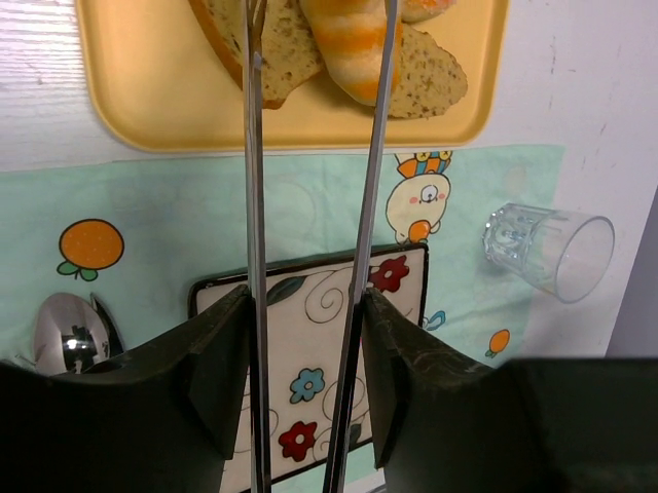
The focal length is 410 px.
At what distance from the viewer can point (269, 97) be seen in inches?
9.64

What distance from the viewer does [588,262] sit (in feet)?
1.235

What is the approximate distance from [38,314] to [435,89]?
31.1 cm

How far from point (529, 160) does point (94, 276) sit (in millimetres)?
407

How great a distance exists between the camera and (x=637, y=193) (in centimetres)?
53.5

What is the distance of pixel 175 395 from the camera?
0.073 metres

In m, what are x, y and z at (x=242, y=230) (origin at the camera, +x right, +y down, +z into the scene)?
(-0.057, -0.014, 0.291)

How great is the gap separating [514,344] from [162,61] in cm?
49.6

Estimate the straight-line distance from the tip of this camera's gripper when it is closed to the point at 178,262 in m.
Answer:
0.158

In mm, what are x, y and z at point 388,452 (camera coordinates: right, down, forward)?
(15, 46, 92)

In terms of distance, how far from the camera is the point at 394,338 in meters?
0.094

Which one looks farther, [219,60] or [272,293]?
[272,293]

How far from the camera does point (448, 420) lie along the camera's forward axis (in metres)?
0.053

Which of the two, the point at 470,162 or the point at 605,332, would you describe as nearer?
the point at 470,162

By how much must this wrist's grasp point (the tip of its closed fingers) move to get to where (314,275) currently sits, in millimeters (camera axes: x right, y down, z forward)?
(0, 3, 166)

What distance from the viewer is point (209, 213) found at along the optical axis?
0.906ft

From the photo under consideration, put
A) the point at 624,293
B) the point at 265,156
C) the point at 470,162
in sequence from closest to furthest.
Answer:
the point at 265,156
the point at 470,162
the point at 624,293

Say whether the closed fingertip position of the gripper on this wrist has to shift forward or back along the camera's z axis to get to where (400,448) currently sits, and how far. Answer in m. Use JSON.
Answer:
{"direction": "back", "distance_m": 0.070}

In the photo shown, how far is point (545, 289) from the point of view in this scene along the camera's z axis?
0.365 meters

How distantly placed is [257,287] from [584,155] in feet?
1.520

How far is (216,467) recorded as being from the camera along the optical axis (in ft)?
0.329

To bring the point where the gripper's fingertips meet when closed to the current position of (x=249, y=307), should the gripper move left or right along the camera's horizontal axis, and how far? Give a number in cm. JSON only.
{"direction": "left", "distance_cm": 1.9}

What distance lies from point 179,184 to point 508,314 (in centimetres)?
40.5

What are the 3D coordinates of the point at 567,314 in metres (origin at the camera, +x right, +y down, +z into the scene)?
(0.337, 0.088, 0.549)

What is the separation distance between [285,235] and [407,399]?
0.245 m

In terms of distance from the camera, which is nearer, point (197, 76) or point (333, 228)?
point (197, 76)

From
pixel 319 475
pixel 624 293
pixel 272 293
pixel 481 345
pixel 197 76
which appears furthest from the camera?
pixel 624 293
